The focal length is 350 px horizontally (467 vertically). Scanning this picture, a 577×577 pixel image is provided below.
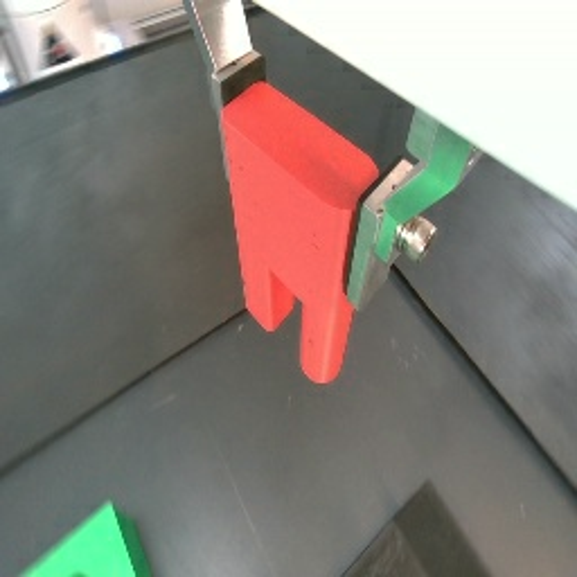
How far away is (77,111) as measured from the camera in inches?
11.78

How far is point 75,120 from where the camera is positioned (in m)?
0.299

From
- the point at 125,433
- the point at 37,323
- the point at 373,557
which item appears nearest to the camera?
the point at 373,557

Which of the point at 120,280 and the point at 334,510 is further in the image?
the point at 120,280

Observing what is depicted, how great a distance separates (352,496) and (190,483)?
0.471ft

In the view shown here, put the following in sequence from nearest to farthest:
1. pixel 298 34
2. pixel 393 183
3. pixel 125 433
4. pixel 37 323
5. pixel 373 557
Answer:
pixel 393 183 → pixel 373 557 → pixel 37 323 → pixel 125 433 → pixel 298 34

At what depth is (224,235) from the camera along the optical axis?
0.365 meters

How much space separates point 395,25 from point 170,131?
30.2 cm

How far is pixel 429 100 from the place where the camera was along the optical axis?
0.071 meters

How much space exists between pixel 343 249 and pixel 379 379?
0.859ft

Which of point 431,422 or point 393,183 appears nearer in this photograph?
point 393,183

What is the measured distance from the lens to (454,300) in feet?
1.234

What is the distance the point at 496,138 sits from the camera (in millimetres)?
65

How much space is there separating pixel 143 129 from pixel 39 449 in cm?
24.0

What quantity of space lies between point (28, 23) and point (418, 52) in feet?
1.518

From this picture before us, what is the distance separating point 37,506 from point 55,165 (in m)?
0.219

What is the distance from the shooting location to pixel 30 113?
285 millimetres

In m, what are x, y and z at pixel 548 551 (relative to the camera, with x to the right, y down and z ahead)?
(0.224, 0.165, 0.293)

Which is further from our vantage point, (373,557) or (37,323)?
(37,323)

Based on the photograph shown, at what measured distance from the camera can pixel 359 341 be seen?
0.379 metres

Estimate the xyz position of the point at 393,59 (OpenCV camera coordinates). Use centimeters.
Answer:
(2.3, -3.6, 7.3)

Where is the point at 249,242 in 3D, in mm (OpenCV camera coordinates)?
(-15, -16, 163)

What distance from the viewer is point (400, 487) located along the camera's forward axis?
12.31 inches
